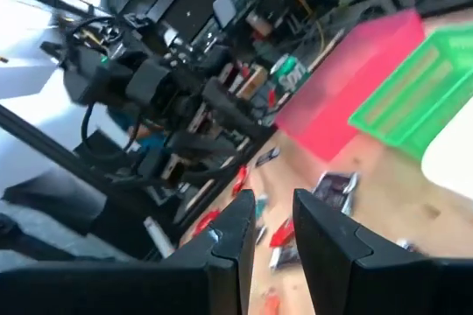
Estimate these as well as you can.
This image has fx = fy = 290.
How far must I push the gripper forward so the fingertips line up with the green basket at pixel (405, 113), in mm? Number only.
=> 261
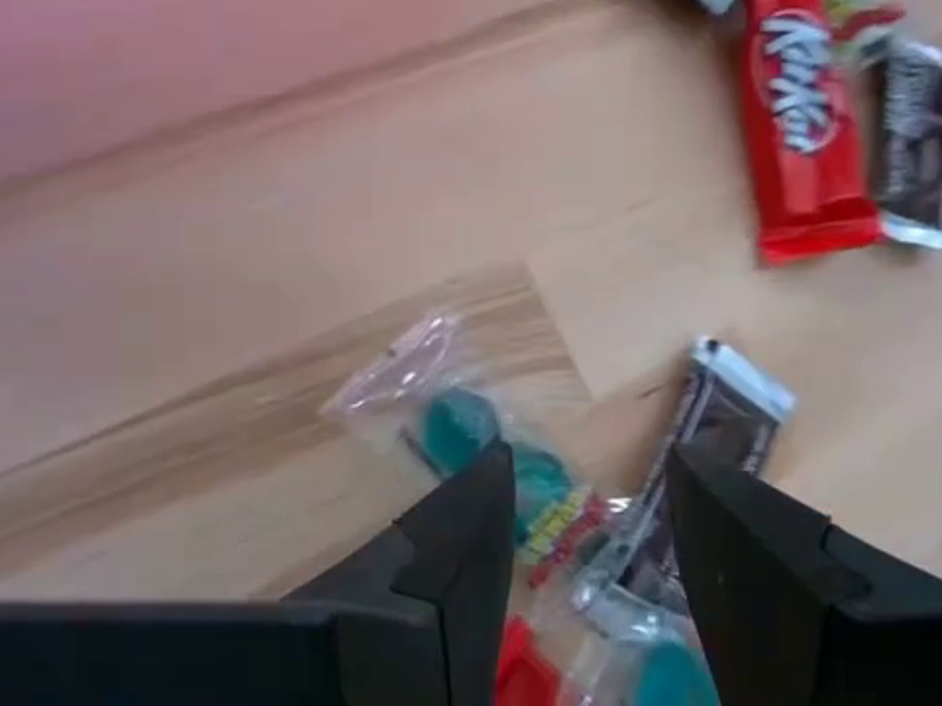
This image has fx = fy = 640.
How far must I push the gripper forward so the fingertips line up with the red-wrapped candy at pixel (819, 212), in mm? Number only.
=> 87
